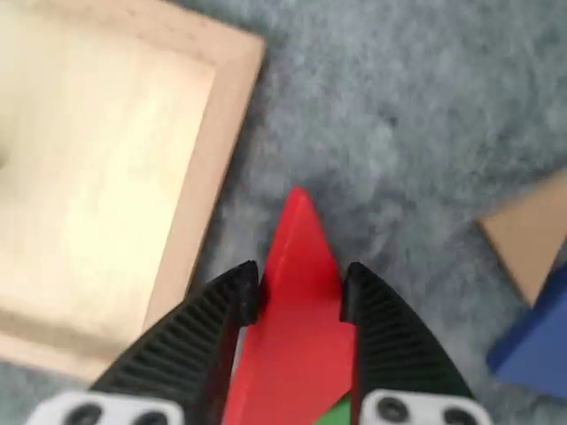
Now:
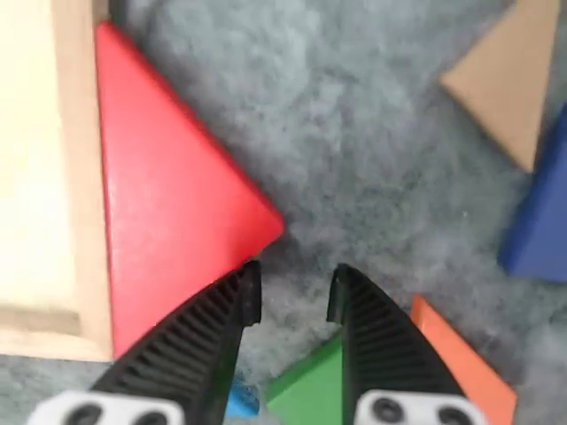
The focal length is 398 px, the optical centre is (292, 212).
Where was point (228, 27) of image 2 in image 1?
[321, 145]
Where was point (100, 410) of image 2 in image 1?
on the gripper
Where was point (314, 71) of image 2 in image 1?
[381, 192]
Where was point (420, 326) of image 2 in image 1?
hidden
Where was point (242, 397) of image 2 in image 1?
out of view
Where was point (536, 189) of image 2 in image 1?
[530, 316]
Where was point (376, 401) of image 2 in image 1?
on the gripper
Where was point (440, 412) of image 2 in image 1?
on the gripper
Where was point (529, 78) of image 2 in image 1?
[547, 239]
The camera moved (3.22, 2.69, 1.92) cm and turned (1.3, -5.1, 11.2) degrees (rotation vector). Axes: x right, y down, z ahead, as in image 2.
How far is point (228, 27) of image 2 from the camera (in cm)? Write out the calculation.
Same point in image 1: (321, 145)
Lens distortion: small
Corrected for the turn = (321, 145) rotated by (-1.3, 5.1, -11.2) degrees = (344, 146)
Parallax in y = 146 - 27 = 119 px
Pixels from centre = 146 - 212 = -66 px
Depth = (focal length * move down - pixels from centre * move ahead) / parallax = (398 * 2.69 - (-66) * 1.92) / 119 = (1070.62 - (-126.72)) / 119 = 1197.34 / 119 = 10.1 cm
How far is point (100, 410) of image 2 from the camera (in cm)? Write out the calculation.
Same point in image 1: it moves with the camera, so can't triangulate
Depth ≈ 7.1 cm
